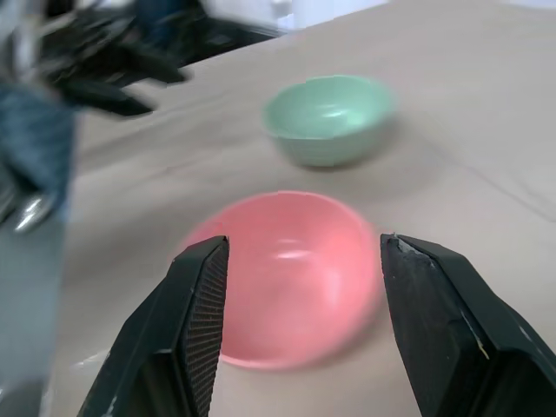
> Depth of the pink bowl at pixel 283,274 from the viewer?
About 26.6 cm.
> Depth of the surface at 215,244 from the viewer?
About 9.1 cm.
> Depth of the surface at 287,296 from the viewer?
About 25.2 cm.
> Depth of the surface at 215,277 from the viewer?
About 8.5 cm.
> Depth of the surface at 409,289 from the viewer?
About 8.2 cm.
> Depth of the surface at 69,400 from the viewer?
About 23.7 cm.
